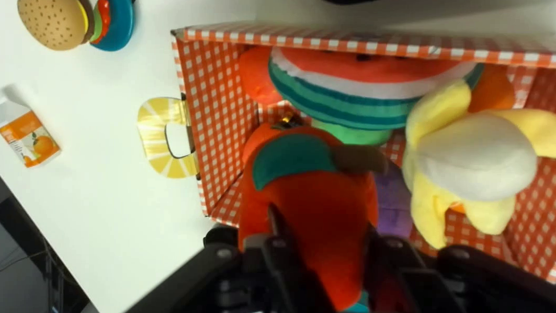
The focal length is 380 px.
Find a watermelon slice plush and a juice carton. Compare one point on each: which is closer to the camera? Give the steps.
Watermelon slice plush: pixel (376, 96), depth ≈ 24.3 cm
Juice carton: pixel (27, 135), depth ≈ 56.1 cm
Compare the depths: 24.3 < 56.1
Closer to the camera: watermelon slice plush
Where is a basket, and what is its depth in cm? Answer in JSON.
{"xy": [218, 92], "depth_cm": 32.4}
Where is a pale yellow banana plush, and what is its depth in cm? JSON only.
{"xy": [475, 155], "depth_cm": 19.8}
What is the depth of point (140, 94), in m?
0.454
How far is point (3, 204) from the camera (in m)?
2.821
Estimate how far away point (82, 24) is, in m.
0.363
